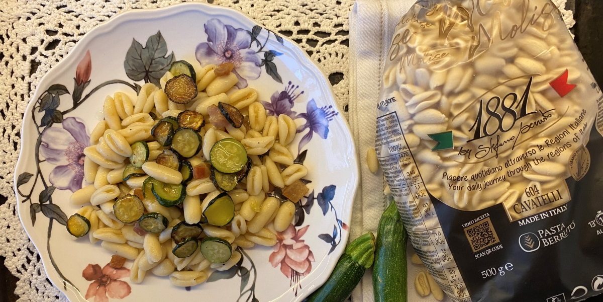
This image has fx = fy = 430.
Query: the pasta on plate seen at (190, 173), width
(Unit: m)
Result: Just about 0.193 m.
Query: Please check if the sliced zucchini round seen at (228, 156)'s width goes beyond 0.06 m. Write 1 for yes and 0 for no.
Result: 0
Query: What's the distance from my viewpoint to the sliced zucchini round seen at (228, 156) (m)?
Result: Around 0.316 m.
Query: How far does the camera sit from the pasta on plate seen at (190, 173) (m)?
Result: Roughly 0.330 m from the viewpoint.
